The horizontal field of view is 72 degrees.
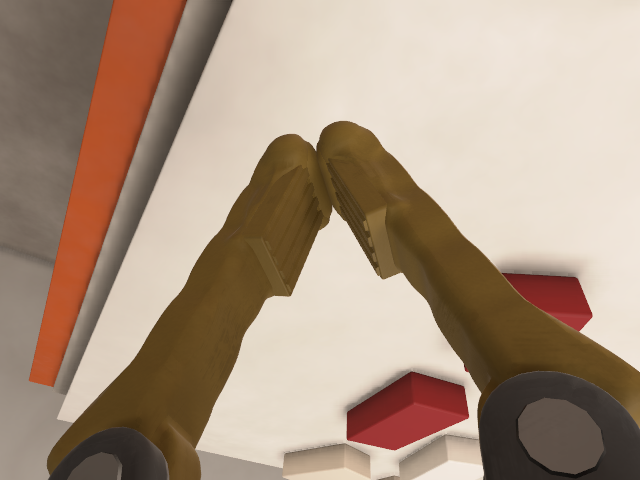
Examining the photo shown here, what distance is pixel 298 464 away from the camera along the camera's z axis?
958 millimetres

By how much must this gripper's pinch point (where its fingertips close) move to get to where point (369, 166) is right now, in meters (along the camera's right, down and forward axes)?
(0.011, 0.004, -0.026)

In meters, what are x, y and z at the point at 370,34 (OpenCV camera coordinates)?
(0.033, -0.134, 0.286)

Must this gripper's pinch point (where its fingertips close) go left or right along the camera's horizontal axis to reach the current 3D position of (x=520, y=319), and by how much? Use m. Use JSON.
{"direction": "right", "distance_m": 0.029}

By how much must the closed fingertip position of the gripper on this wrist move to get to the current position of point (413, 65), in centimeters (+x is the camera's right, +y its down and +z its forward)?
(6.2, -9.7, 16.6)

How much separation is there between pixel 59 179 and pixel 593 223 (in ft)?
5.475

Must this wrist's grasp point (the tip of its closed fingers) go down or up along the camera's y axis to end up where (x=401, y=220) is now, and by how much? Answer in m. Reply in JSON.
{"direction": "down", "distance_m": 0.018}

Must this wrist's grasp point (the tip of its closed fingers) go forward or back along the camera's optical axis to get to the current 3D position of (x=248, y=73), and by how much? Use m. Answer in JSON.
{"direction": "forward", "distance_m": 0.177}

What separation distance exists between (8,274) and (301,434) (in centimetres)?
158.9

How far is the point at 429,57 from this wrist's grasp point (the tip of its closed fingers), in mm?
203

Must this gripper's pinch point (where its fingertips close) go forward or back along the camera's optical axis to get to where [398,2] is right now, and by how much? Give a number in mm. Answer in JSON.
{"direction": "forward", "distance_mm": 136}

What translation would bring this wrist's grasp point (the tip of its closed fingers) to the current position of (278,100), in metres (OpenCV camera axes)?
(-0.032, -0.081, 0.192)

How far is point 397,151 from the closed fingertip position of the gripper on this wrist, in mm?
234

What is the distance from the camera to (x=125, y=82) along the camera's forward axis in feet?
1.273

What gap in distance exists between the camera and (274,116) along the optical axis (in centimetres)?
33.6

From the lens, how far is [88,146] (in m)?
0.444

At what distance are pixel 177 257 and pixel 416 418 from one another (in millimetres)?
427

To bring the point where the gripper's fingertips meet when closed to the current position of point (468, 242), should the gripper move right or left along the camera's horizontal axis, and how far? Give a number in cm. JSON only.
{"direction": "right", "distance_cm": 2.7}

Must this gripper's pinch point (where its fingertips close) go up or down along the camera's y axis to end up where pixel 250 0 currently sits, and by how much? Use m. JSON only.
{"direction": "up", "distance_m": 0.127}

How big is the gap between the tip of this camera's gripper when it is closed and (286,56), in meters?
0.197
